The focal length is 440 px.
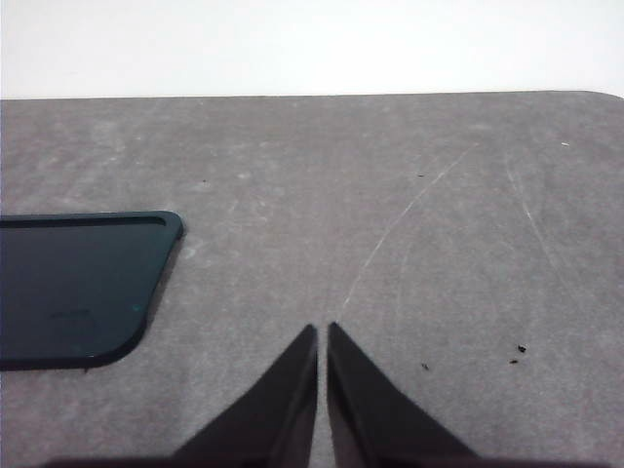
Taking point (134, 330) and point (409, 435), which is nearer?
point (409, 435)

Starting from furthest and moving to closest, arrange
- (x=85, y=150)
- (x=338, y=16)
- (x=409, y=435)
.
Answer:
(x=338, y=16) → (x=85, y=150) → (x=409, y=435)

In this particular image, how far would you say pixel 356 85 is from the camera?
674mm

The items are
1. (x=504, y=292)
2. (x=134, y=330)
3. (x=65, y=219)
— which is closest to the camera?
(x=134, y=330)

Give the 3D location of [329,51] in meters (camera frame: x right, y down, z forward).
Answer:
(0.014, -0.266, 0.645)

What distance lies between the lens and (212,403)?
0.233 metres

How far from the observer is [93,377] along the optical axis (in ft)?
0.807

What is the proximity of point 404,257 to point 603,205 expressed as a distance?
20.9 cm

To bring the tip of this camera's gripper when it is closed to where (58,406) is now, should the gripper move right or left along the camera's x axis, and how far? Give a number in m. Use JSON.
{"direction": "left", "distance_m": 0.138}

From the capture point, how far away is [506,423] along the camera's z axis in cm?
22.3

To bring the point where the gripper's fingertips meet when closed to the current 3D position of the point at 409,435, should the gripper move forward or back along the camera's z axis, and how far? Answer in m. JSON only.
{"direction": "back", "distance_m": 0.052}

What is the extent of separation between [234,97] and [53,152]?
26.7cm

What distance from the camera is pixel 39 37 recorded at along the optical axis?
24.31 inches

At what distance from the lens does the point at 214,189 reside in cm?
42.8

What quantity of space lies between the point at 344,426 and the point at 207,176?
1.280 feet

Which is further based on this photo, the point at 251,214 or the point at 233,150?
the point at 233,150

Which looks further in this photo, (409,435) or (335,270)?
(335,270)

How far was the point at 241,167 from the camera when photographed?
470 mm

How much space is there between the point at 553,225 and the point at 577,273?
0.213ft

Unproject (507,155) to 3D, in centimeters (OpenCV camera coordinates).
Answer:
(21.0, -8.6, 49.4)

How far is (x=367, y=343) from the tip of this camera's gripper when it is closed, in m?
0.151

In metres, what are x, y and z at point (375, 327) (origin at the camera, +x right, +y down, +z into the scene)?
(0.035, 0.060, 0.277)

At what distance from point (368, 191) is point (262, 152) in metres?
0.145

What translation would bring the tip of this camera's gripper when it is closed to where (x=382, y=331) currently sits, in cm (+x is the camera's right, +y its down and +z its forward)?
(3.8, 3.2, 15.2)

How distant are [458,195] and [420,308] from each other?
16.6 cm

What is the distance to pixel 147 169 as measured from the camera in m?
0.464

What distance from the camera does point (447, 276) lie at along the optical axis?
319mm
